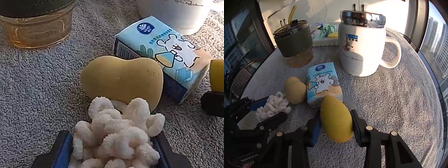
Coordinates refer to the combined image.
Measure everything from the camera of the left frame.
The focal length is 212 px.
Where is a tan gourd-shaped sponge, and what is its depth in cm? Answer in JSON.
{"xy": [122, 84], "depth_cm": 13.5}
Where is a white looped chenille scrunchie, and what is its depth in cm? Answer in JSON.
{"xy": [112, 166], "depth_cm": 9.4}
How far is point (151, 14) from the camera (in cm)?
22.3
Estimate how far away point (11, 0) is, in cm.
14.2
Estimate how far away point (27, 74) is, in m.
0.171
